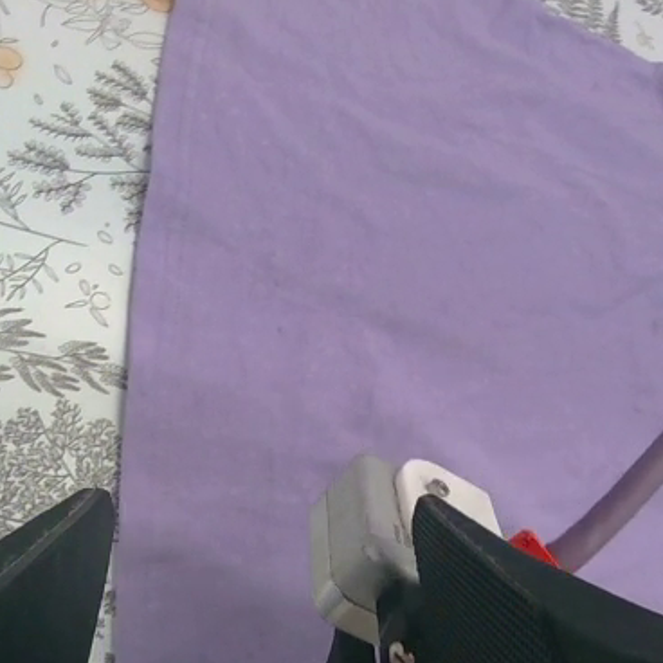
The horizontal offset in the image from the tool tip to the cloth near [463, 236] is 4.4 inches right.
